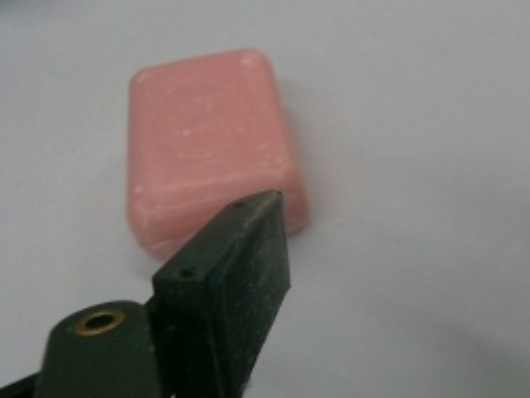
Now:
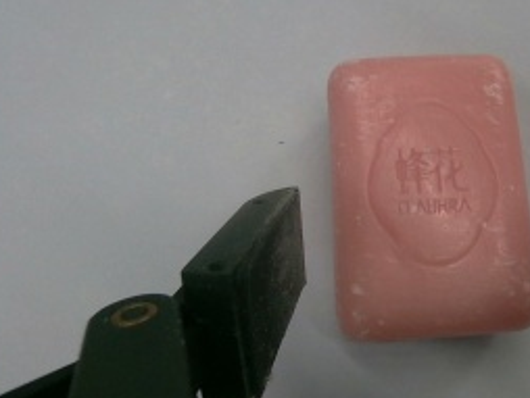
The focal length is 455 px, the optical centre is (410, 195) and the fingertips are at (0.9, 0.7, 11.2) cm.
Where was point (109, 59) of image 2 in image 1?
out of view
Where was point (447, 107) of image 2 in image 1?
[214, 77]
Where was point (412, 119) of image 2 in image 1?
[186, 88]
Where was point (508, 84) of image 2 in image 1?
[263, 59]
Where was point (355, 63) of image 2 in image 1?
[147, 68]
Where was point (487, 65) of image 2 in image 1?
[245, 51]
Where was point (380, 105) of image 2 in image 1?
[163, 84]
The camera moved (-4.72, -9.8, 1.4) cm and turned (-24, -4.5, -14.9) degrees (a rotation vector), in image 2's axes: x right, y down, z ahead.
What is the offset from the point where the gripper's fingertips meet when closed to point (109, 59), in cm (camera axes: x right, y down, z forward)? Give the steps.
In image 1: out of view, so can't triangulate
Estimated depth ≈ 14.9 cm
Right of the camera ≈ -10.0 cm
Down from the camera ≈ -4.5 cm
From the fingertips = (right, down, depth) − fingertips = (-10.0, -4.5, 14.9) − (0.9, 0.7, 11.2) = (-10.9, -5.2, 3.7) cm
Between the fingers? no
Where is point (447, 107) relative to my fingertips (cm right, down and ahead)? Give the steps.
In image 1: (214, 77)
Lens distortion: small
With the camera's turn undone = (214, 77) rotated by (24, 4.5, 14.9) degrees = (284, -216)
Disparity in y = -216 − 107 = -323 px
Pixels from centre = -216 − 195 = -411 px
Depth = (focal length × move down − pixels from centre × move ahead) ÷ disparity = (455 × (-9.8) − (-411) × 1.4) ÷ (-323) = (-4459 − (-575.4)) ÷ (-323) = -3883.6 ÷ (-323) = 12.0 cm
Right of the camera = (x − centre x) × depth ÷ focal length = (447 − 410) × 12.0 ÷ 455 = 1.0 cm
Down from the camera = (y − centre y) × depth ÷ focal length = (107 − 195) × 12.0 ÷ 455 = -2.3 cm
From the fingertips = (right, down, depth) − fingertips = (1.0, -2.3, 12.0) − (0.9, 0.7, 11.2) = (0.1, -3.0, 0.8) cm
Between the fingers? no
